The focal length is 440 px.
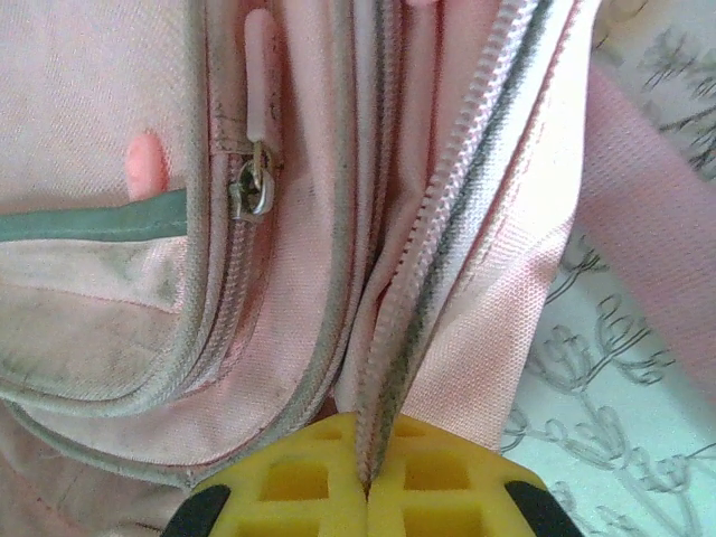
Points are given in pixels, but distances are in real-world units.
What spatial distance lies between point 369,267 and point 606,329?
0.059 meters

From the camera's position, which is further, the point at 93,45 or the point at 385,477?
the point at 93,45

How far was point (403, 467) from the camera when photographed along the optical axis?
0.228 feet

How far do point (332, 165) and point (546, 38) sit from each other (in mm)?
45

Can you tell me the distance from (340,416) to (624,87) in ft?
0.314

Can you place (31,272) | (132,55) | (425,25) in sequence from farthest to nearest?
(31,272), (132,55), (425,25)

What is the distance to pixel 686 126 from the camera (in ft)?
0.301

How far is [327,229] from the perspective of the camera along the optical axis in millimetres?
96

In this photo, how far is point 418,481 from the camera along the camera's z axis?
0.072 metres

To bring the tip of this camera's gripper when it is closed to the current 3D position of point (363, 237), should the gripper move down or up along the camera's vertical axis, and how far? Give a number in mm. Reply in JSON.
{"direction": "up", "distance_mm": 42}

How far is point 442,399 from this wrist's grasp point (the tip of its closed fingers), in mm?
20

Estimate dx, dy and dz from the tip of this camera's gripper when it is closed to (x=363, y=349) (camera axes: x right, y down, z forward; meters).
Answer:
(-0.001, -0.017, 0.006)

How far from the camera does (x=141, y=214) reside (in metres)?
0.114

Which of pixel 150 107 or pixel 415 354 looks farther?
pixel 150 107

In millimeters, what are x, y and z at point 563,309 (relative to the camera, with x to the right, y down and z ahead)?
(51, 10, 110)

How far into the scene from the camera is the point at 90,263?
0.127 meters

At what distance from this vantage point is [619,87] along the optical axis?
0.098 m

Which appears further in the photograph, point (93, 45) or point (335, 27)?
point (93, 45)

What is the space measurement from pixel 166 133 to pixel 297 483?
0.288ft

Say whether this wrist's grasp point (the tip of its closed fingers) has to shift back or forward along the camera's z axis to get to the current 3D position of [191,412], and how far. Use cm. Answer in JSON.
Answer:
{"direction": "forward", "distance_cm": 2.7}

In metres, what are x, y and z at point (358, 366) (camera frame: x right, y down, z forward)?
(-0.001, 0.022, 0.100)

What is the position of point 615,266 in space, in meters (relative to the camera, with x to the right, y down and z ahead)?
(0.060, 0.000, 0.102)

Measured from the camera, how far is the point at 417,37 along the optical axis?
90 millimetres

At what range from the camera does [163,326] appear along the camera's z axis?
117 millimetres

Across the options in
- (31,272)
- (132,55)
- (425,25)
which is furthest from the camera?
(31,272)

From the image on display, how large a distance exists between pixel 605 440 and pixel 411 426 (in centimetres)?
5.8
